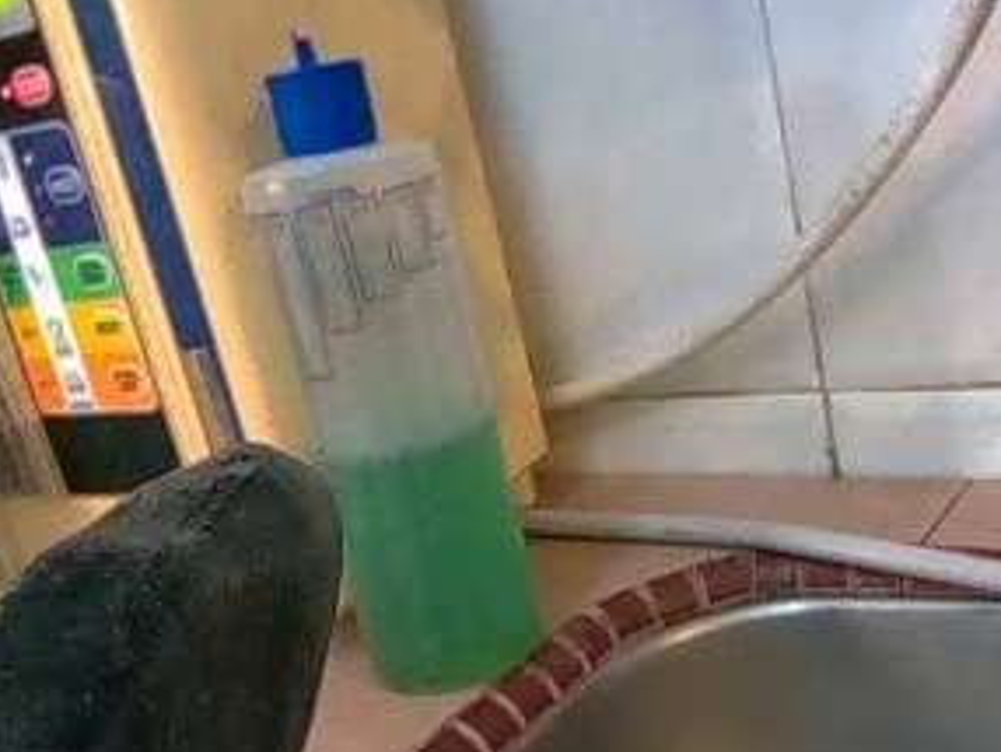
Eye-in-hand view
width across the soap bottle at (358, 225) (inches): 2
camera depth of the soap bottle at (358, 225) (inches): 16
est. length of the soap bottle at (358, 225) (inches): 8
